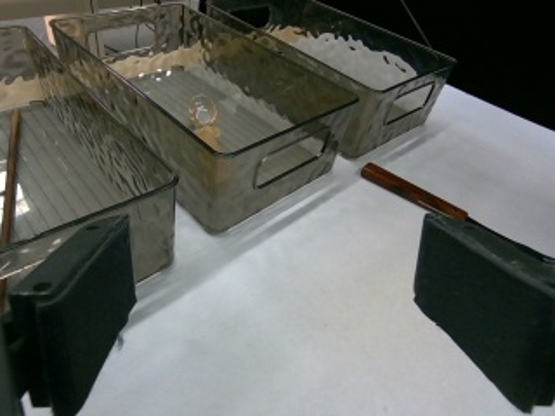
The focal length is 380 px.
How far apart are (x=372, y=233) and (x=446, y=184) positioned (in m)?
0.121

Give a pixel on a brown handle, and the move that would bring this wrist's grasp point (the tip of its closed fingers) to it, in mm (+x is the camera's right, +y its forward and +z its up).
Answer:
(411, 191), offset (121, 238, 23)

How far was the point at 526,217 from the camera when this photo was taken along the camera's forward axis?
370 millimetres

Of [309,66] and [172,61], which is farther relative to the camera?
[172,61]

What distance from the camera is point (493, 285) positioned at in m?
0.076

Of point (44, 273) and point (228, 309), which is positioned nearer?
point (44, 273)

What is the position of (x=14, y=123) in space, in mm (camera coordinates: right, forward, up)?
(-244, 328, 78)

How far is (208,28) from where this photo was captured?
1.365ft

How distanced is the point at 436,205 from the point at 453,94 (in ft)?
0.920

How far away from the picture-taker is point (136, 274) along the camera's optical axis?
9.15 inches

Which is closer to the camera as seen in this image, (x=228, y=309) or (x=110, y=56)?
(x=228, y=309)

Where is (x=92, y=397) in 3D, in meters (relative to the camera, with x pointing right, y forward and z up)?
(-0.097, 0.189, -0.100)

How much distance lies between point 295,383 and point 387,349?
0.066 meters

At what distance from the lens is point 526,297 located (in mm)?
69

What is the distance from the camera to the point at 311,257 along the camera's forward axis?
286mm

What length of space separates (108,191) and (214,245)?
99 millimetres

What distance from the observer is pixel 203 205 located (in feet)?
0.891

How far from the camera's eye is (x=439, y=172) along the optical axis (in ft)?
1.313
